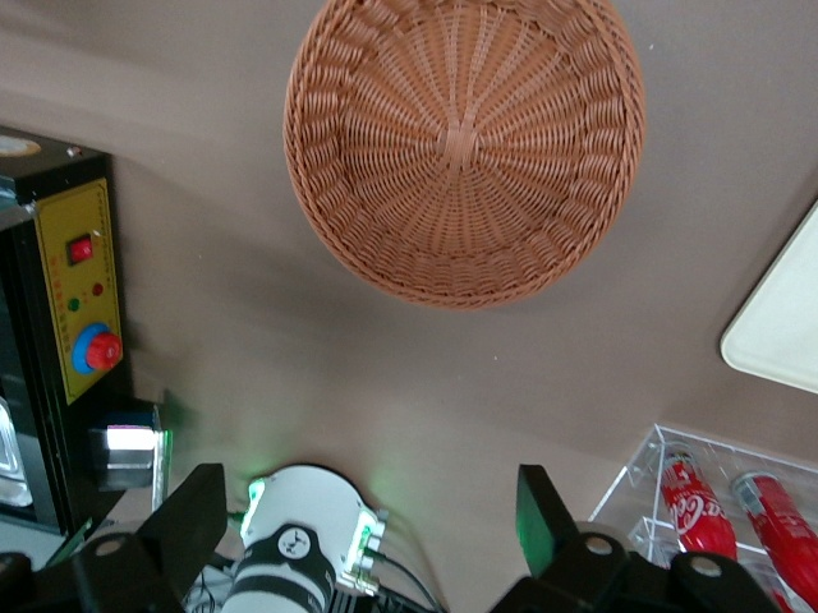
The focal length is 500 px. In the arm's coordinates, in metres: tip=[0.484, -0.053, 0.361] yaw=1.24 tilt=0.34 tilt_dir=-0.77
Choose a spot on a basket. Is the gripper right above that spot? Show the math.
Basket: at (463, 139)
Going straight down, the gripper lands at: (450, 202)
Gap right in the image ≈ 0.010 m
Gap up in the image ≈ 0.057 m
Image right, in the arm's axes = (cos(yaw), sin(yaw)) = (cos(1.24), sin(1.24)) = (0.325, 0.946)
Image up, in the arm's axes = (-sin(yaw), cos(yaw)) = (-0.946, 0.325)
Move = gap right · image right + gap up · image up = 0.010 · (0.325, 0.946) + 0.057 · (-0.946, 0.325) = (-0.051, 0.028) m
Goal = tip + move = (0.484, -0.053) + (-0.051, 0.028) = (0.433, -0.025) m
Distance to move = √((-0.051)² + 0.028²) = 0.058 m
Lined up (within 0.02 m)? 0.058 ≥ 0.02, so no
